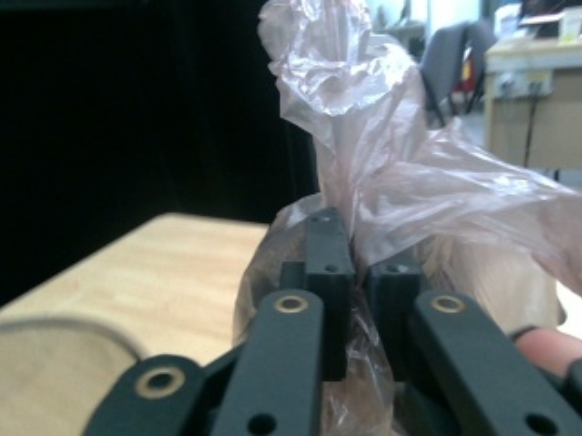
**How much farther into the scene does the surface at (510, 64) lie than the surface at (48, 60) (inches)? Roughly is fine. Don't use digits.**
seven inches

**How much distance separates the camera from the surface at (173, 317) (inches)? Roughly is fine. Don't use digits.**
sixteen inches

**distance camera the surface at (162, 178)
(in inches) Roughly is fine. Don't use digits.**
fifty-seven inches

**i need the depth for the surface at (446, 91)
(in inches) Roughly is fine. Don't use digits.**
one hundred nineteen inches

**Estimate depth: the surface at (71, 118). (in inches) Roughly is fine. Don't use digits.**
forty-five inches

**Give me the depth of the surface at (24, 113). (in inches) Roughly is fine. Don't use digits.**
forty-one inches

